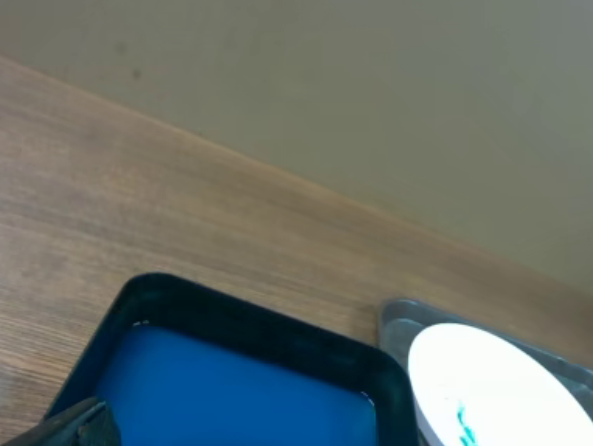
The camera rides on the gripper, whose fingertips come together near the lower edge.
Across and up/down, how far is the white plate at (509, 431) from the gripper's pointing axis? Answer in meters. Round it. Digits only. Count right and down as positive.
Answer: (0.11, 0.24)
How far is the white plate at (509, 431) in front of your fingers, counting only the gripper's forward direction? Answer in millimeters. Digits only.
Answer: 225
